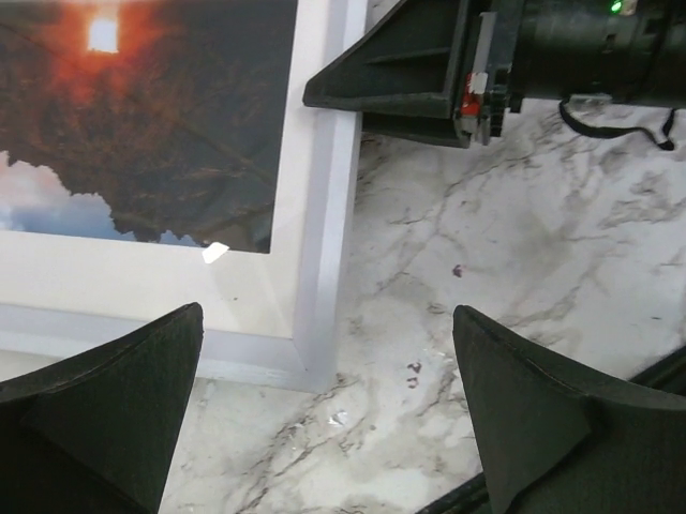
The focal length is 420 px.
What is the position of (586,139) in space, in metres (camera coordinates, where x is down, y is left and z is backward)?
(-0.099, -0.194, -0.335)

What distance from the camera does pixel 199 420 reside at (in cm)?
30.2

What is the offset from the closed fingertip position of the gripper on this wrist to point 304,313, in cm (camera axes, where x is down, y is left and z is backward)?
(0.9, 1.6, -8.2)

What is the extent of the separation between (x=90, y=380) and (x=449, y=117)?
17.4 centimetres

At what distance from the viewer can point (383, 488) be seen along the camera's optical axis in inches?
12.11

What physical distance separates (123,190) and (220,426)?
0.585 feet

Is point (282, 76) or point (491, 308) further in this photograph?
point (491, 308)

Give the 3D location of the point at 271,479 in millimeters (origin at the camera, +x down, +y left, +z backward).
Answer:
(157, 54, -303)

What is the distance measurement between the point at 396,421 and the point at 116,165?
0.875ft

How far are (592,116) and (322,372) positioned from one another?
0.981ft

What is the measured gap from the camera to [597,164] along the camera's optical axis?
13.17 inches

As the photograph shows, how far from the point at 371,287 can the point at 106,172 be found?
19.9 centimetres

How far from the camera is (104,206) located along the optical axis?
276 millimetres

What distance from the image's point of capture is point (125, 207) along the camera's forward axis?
275 mm

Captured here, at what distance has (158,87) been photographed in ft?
0.910

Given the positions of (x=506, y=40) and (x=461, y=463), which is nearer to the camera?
(x=506, y=40)

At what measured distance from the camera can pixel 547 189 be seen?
1.084 feet

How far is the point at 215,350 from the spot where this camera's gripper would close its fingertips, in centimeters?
11.6

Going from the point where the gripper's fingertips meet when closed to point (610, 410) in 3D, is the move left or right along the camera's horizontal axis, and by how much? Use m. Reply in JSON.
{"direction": "right", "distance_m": 0.046}

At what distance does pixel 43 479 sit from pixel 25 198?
0.286m

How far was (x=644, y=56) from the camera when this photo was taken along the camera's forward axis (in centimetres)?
17.4

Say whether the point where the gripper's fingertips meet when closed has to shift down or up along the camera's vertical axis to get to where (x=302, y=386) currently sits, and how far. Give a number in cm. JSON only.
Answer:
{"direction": "down", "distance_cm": 4.6}

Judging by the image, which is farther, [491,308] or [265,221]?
[491,308]

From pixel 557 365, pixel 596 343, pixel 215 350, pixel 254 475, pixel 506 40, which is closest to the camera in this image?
pixel 557 365

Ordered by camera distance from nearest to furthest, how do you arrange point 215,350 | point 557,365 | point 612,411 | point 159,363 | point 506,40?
point 612,411 → point 557,365 → point 159,363 → point 506,40 → point 215,350

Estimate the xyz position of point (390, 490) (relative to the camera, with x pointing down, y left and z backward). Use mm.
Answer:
(169, -33, -308)

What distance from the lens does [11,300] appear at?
285 millimetres
